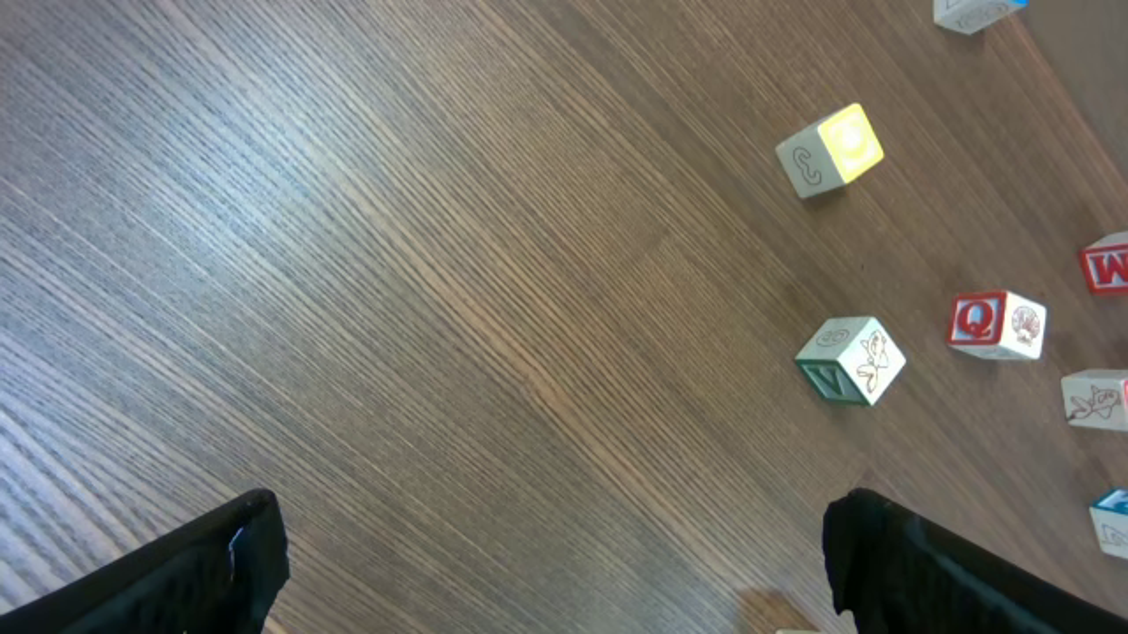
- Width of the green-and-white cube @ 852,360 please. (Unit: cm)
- roughly 4.3 cm
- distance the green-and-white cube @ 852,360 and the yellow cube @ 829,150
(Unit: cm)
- roughly 9.7 cm
